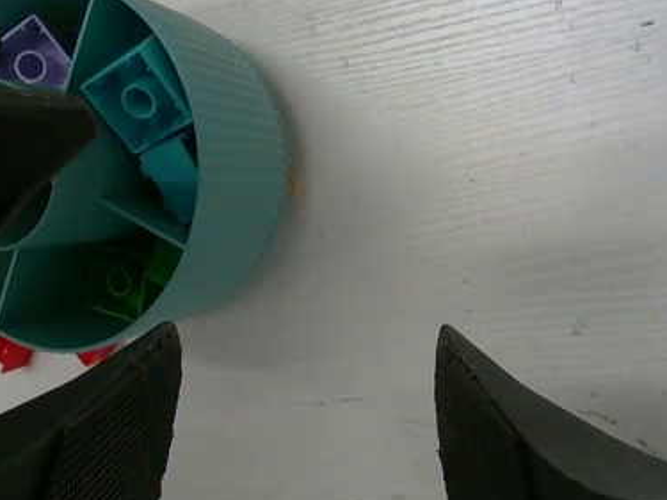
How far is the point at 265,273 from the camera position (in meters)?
0.348

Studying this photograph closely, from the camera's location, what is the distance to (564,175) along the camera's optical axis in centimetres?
29.1

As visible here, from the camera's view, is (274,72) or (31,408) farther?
(274,72)

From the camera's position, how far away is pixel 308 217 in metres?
0.336

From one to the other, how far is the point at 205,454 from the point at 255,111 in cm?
19.0

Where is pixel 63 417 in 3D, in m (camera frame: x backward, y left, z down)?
(-0.093, 0.036, 0.022)

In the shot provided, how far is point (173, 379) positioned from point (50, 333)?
0.575 feet

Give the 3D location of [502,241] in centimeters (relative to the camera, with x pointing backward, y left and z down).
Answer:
(-30.3, -7.3, -0.4)

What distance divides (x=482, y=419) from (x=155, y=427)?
0.062 metres

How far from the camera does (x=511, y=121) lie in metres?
0.297

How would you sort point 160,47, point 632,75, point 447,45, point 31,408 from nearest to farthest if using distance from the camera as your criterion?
point 31,408
point 160,47
point 632,75
point 447,45

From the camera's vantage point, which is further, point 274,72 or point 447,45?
point 274,72

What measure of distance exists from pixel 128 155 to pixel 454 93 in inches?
5.51

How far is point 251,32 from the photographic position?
1.112 ft

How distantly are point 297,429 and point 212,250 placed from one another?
12.5 centimetres

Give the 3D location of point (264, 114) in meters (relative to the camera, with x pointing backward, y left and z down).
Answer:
(-0.296, 0.029, -0.057)

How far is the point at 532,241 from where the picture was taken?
29.8 cm

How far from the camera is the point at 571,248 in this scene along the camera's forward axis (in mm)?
293

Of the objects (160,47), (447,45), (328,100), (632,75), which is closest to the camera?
(160,47)

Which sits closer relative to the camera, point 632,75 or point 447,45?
point 632,75

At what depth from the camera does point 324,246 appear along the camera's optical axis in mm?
334

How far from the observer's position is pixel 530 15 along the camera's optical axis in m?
0.290
